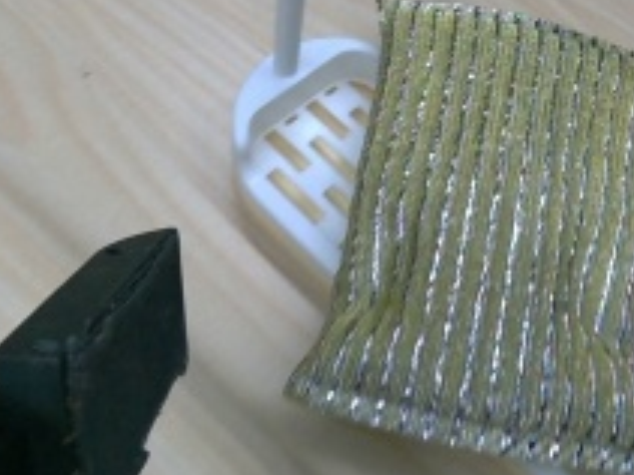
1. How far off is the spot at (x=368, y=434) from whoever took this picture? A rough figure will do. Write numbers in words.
eighteen centimetres
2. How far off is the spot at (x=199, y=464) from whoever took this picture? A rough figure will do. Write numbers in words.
eighteen centimetres
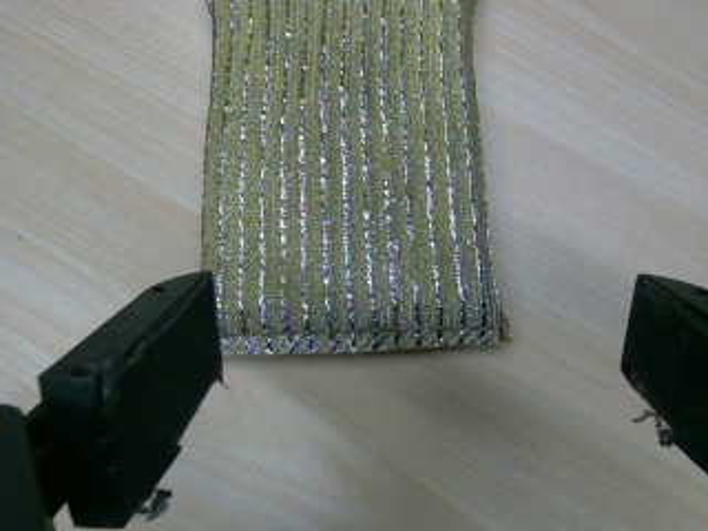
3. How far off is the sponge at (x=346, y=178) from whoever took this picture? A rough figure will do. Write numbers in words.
sixteen centimetres
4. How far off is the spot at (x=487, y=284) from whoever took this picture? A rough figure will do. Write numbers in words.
fifteen centimetres
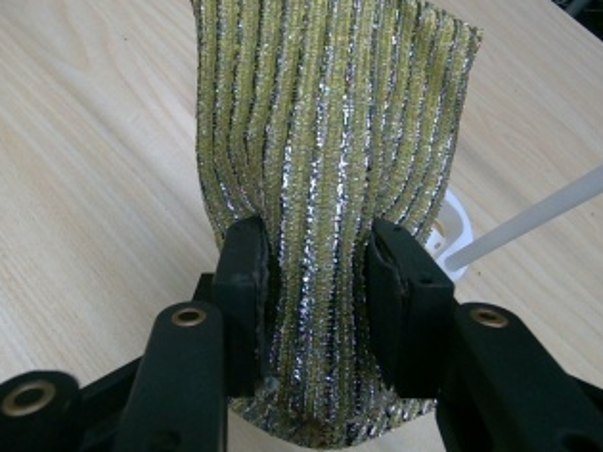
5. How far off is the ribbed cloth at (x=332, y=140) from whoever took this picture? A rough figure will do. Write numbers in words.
nine centimetres
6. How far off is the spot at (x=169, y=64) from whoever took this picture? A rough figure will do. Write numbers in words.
twenty-four centimetres
